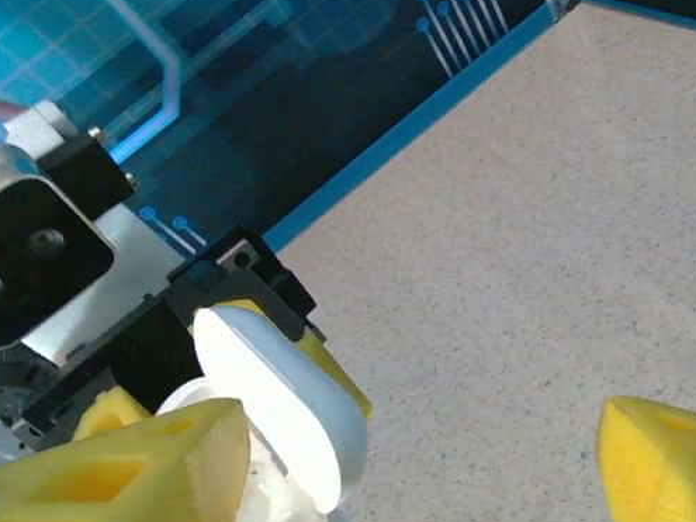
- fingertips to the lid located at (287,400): 3.0 cm
